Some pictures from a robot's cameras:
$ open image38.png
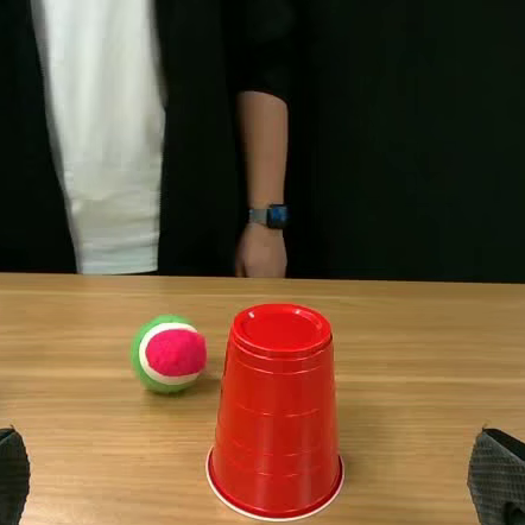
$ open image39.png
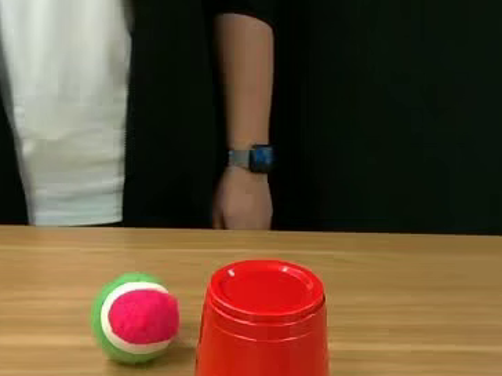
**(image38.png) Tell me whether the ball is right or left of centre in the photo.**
left

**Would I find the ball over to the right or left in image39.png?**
left

